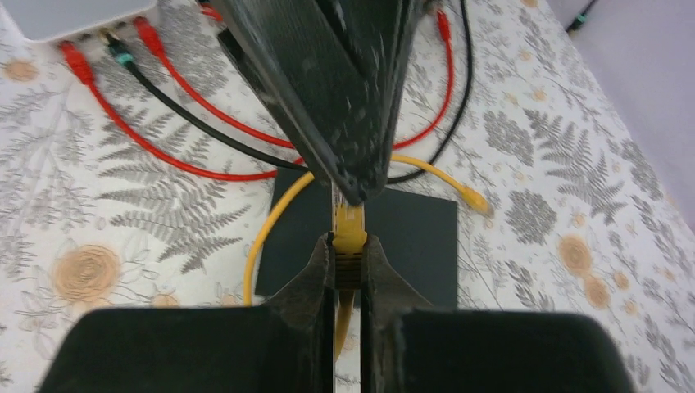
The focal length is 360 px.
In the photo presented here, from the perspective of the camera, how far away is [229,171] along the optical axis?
0.968 ft

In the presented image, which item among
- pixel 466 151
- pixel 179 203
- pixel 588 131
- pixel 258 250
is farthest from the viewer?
pixel 588 131

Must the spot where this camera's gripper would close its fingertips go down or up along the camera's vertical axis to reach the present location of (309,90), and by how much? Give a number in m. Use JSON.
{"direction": "up", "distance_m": 0.046}

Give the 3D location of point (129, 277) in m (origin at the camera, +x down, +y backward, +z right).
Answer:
(0.055, -0.251, -0.158)

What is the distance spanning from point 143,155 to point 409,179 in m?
0.228

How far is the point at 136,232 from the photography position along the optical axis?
0.261m

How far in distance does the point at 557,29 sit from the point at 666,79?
144 mm

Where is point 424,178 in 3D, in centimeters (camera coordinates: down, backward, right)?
(-2.2, -34.2, 7.1)

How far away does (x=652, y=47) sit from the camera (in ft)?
1.333

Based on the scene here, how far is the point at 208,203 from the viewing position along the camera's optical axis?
0.925 feet

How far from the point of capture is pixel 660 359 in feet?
1.128

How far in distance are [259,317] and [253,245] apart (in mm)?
228

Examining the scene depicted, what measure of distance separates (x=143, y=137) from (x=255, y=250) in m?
0.137

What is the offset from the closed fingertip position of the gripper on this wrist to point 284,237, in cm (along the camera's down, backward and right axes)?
(0.9, -11.4, -4.8)

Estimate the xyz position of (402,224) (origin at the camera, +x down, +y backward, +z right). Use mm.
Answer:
(20, -291, 42)

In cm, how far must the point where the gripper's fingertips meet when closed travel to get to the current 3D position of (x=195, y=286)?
16.5

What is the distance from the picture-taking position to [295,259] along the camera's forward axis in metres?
0.260

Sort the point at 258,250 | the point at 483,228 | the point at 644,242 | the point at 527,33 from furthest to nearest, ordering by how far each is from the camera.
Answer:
the point at 527,33
the point at 644,242
the point at 483,228
the point at 258,250

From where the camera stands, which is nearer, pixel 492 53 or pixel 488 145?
pixel 488 145

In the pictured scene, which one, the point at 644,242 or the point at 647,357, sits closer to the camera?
the point at 647,357

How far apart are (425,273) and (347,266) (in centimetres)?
19.0

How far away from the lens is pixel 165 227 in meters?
0.268

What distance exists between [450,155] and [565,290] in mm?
173

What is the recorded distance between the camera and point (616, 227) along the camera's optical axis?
38.7 centimetres

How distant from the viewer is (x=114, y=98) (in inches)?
11.40

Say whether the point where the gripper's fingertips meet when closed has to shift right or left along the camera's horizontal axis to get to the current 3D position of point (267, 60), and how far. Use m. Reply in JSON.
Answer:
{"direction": "left", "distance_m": 0.019}

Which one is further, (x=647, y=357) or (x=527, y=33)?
(x=527, y=33)
